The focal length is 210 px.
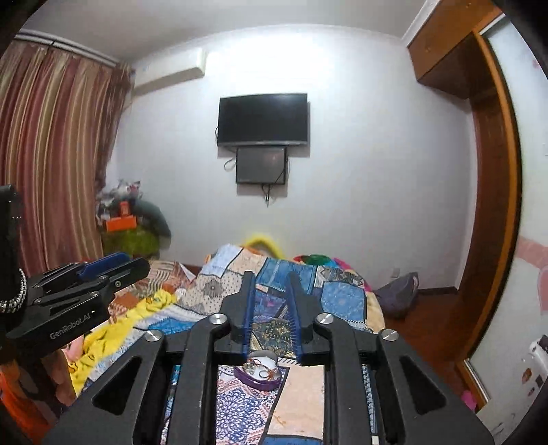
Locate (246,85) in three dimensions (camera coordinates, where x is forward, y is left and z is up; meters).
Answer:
(1.532, 0.171, 1.220)

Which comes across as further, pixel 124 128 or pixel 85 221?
pixel 124 128

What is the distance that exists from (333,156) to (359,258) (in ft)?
2.84

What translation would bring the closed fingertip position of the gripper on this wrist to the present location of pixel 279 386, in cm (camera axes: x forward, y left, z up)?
(21.7, -2.6, -29.4)

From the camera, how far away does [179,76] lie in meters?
1.54

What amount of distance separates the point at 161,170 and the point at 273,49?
1.56m

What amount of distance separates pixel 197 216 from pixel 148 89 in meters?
1.56

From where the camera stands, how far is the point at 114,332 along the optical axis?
507 millimetres

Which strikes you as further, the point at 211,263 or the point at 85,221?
the point at 85,221

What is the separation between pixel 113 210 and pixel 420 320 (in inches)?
108.71

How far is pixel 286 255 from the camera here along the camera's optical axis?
1.76 m

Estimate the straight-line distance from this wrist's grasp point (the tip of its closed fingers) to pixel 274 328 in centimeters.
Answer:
46.6

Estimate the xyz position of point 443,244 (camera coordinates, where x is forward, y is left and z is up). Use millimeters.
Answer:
(1477, -1677, -170)

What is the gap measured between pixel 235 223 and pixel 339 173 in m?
0.94

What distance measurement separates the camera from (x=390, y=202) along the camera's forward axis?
1517 millimetres

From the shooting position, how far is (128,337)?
19.21 inches

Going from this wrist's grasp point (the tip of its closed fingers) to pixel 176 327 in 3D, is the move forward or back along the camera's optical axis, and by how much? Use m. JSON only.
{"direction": "forward", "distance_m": 0.394}

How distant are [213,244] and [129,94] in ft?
6.67

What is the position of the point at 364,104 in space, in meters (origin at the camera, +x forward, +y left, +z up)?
(1.397, -0.810, 1.002)

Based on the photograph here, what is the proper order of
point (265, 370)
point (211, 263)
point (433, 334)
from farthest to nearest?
point (433, 334), point (211, 263), point (265, 370)

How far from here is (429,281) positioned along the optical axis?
1575mm

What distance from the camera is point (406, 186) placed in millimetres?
1464

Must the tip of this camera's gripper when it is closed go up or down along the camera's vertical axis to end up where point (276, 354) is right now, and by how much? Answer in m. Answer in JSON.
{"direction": "down", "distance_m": 0.246}

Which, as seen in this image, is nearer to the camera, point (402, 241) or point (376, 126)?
point (376, 126)

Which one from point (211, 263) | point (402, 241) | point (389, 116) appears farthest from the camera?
point (402, 241)

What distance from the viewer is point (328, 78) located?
1.40 metres

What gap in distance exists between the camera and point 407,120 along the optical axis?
134.5cm
